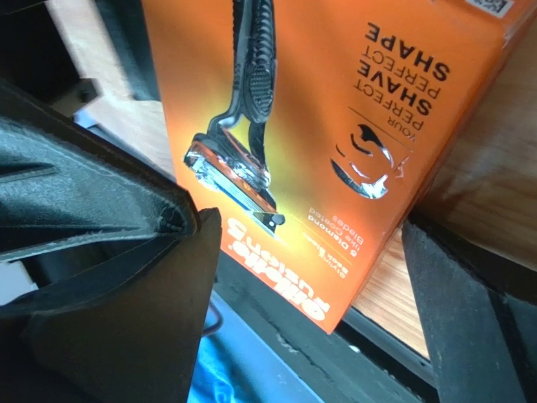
Prompt: What's the straight-line gap from fingertip to the orange Gillette carton located at [332, 42]?
(A) 0.068 m
(B) 0.114 m
(C) 0.024 m
(D) 0.040 m
Response: (A)

